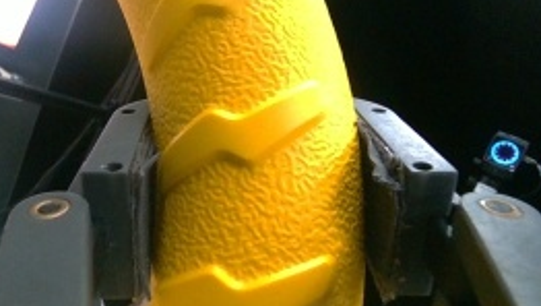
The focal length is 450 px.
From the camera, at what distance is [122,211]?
7.4 centimetres

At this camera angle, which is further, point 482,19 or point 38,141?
point 38,141

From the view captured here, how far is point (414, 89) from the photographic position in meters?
1.180

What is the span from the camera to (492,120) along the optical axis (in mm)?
1124

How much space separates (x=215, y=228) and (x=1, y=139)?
73.69 inches

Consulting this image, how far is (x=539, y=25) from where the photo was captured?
1084 millimetres

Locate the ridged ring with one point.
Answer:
(248,120)

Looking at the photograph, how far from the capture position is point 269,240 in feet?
0.254

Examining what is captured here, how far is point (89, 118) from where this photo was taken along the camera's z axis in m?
1.504

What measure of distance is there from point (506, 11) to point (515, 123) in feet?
0.861

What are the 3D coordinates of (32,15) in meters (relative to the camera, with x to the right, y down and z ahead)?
(-0.904, -0.521, 1.585)

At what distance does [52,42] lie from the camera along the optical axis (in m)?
1.658

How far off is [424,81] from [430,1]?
0.201 metres

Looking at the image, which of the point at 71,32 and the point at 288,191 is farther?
the point at 71,32

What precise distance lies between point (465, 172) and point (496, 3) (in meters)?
0.408

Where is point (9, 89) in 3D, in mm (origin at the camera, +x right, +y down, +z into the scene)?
(-694, -167, 1109)

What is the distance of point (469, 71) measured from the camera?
113.5 centimetres

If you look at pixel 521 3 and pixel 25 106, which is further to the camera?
pixel 25 106
